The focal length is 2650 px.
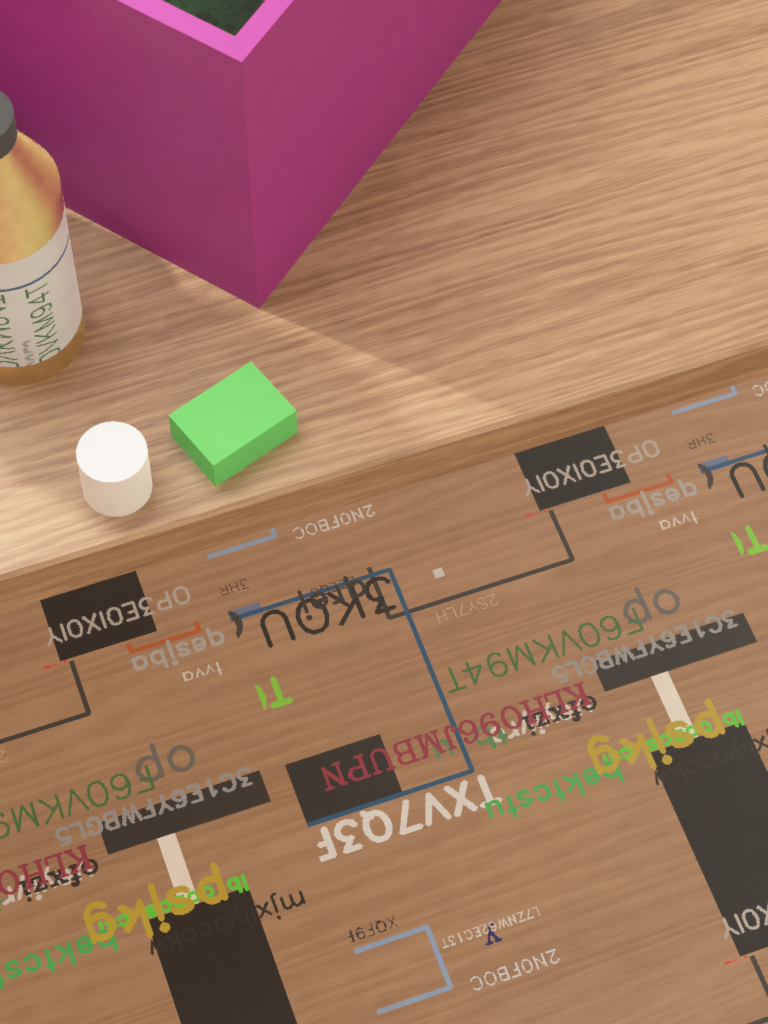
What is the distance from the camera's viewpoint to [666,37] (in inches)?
49.58

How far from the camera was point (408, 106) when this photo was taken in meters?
1.227

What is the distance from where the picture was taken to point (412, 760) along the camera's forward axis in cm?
192.7

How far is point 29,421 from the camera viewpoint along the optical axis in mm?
1151

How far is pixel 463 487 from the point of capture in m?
2.043

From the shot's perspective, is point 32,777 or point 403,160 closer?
point 403,160

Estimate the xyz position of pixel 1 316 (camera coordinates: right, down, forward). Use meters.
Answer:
(-0.161, -0.082, 1.114)

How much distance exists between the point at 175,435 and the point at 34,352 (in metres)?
0.071

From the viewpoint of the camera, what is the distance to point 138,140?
1.125m

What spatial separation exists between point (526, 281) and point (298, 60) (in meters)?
0.166

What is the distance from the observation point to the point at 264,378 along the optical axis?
1141mm

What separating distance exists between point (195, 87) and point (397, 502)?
98.6 cm

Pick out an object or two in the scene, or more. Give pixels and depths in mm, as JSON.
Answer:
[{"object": "cap", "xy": [114, 468], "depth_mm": 1105}]

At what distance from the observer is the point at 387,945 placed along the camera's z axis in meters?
1.856

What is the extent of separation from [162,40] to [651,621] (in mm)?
1011

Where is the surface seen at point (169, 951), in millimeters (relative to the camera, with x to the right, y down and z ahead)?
(-150, 308, 1854)

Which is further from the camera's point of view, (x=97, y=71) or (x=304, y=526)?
(x=304, y=526)

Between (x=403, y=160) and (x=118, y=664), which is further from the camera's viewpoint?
(x=118, y=664)
